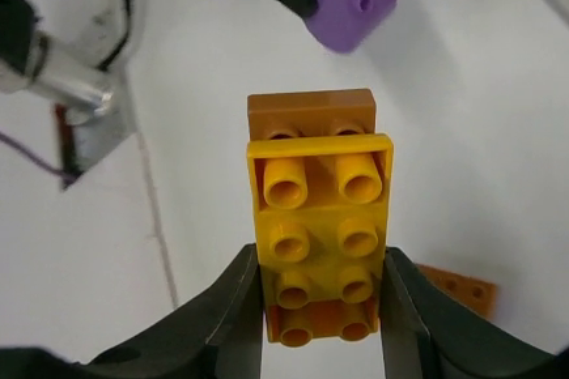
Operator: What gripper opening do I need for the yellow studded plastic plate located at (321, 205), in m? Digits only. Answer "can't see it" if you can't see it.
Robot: 0.030
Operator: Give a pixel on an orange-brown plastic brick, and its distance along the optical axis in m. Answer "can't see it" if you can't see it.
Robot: (311, 107), 0.121 metres
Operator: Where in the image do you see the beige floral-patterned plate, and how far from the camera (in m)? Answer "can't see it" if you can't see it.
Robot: can't see it
